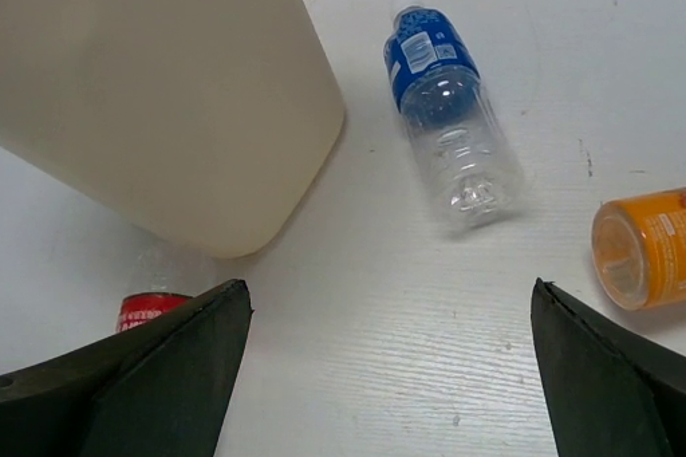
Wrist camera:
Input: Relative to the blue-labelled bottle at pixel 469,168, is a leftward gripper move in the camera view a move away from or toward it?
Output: away from
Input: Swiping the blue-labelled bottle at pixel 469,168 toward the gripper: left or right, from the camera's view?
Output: left
